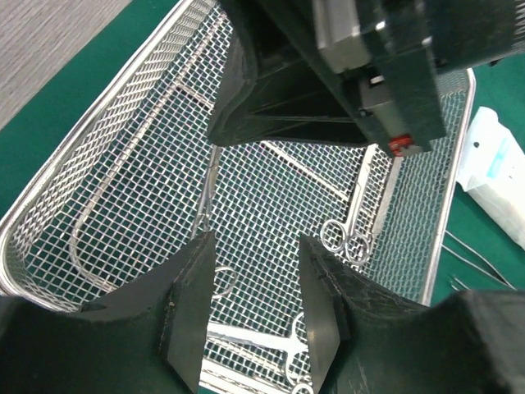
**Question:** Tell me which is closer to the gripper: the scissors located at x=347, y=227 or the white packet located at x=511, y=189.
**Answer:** scissors

